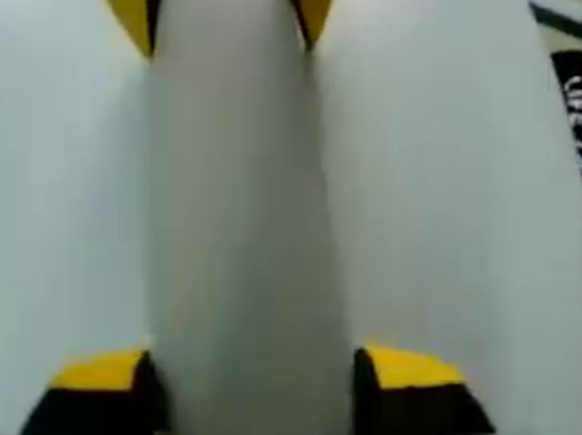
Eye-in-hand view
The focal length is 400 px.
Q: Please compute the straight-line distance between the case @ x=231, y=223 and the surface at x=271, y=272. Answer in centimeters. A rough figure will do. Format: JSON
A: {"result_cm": 2}
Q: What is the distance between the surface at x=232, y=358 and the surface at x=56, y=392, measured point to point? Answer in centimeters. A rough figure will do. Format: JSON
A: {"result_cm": 5}
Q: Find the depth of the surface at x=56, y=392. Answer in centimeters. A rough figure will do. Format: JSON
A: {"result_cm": 7}
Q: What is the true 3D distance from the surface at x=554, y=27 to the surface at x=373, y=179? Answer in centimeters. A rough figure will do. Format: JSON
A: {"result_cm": 33}
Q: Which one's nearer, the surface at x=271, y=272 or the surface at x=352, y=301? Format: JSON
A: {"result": "surface at x=271, y=272"}
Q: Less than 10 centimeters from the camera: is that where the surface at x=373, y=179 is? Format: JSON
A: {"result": false}
